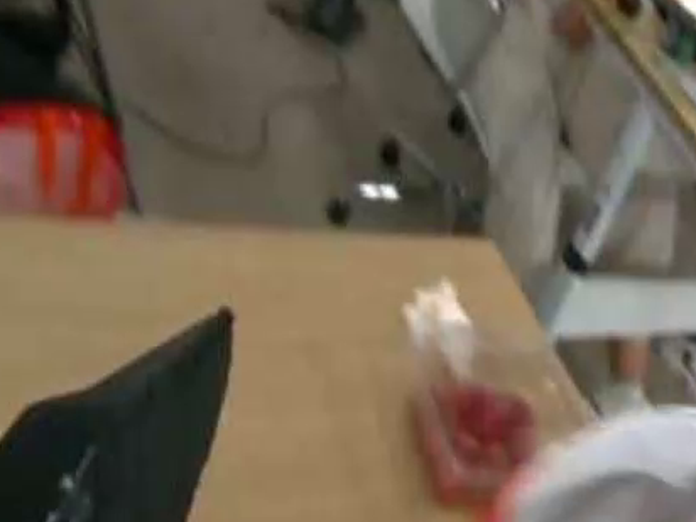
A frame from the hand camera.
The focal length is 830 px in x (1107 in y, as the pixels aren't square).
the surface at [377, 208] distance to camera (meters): 2.41
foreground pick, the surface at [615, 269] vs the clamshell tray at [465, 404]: clamshell tray at [465, 404]
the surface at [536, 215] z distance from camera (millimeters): 1806
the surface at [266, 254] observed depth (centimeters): 72
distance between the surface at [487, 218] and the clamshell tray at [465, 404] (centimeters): 131
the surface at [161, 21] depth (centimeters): 264
